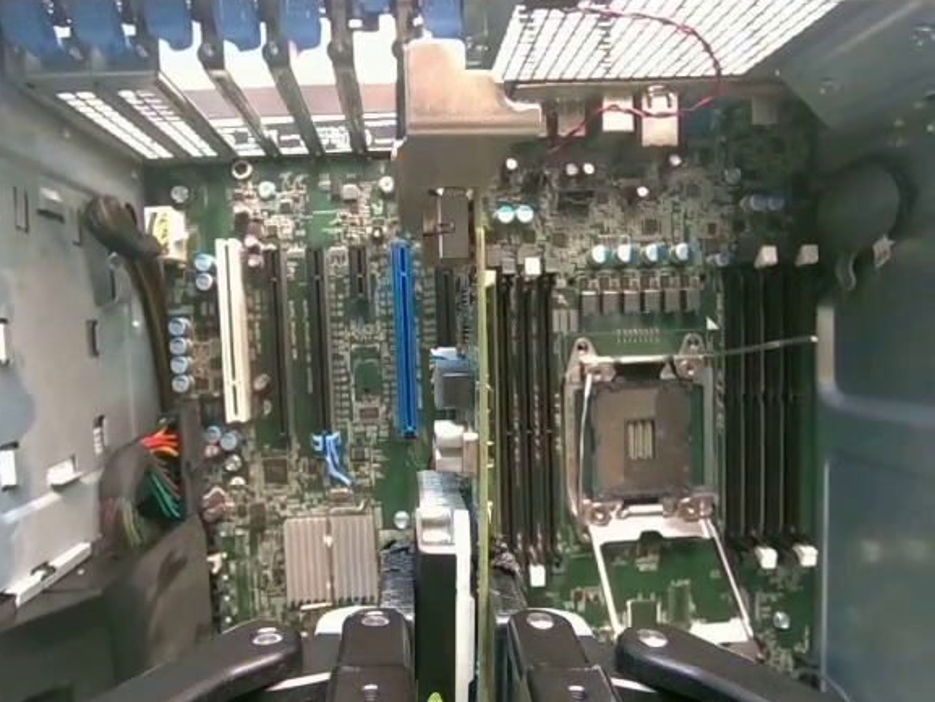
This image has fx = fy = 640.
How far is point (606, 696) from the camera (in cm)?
8.2
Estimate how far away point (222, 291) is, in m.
0.30
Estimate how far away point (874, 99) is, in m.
0.24
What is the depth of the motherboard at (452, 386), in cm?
31.7
